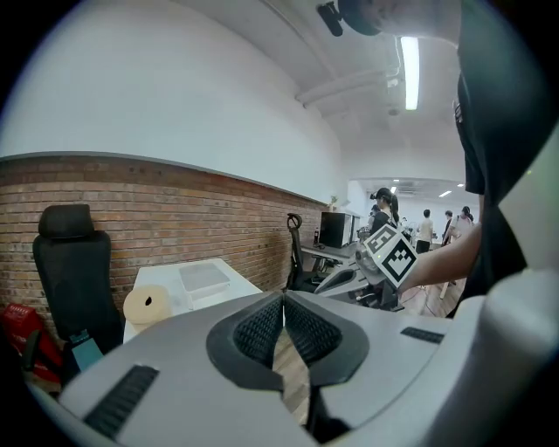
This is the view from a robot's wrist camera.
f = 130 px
Input: is the point at (339, 181) more distant from the lens than the point at (312, 237)
Output: yep
Input: Depth estimate for the point at (192, 164), please.
Output: 0.74 m
Input: Which is the more distant of the point at (376, 175) and the point at (237, 134)?
Output: the point at (376, 175)
Input: Taking depth into account, what's the distance between the point at (339, 181) and the point at (252, 223)?
Output: 2.43 m
Input: Tell me how far into the scene the point at (252, 223) sits, measured from the camera.
Output: 1.34 m
